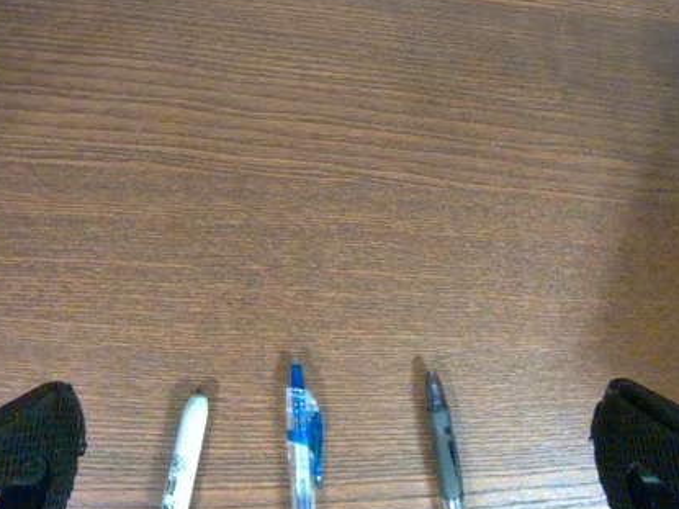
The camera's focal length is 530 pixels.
[request] If you cut the photo vertically between the blue pen at (303, 409) and the white marker at (193, 416), would the white marker at (193, 416) be on the left-hand piece?
[reply] yes
[request] Which way, left or right, would the white marker at (193, 416) travel in the picture if someone kicked it straight away from the blue pen at (303, 409)?
[reply] left
